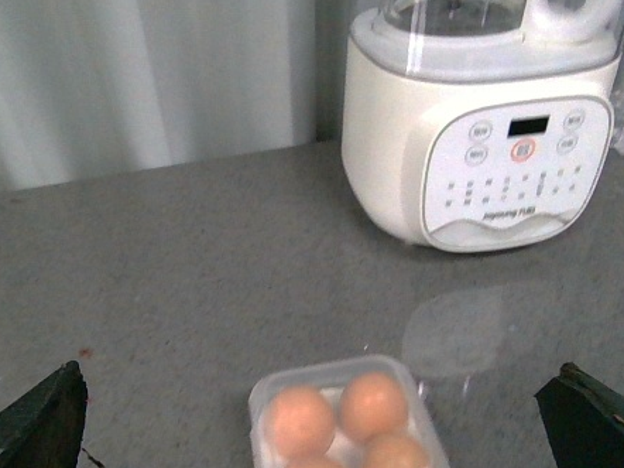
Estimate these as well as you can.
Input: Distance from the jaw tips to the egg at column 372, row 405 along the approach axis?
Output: Roughly 16.1 cm
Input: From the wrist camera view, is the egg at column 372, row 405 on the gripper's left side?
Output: No
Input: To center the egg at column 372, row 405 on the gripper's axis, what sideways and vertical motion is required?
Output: Right: 5.3 cm; down: 15.9 cm
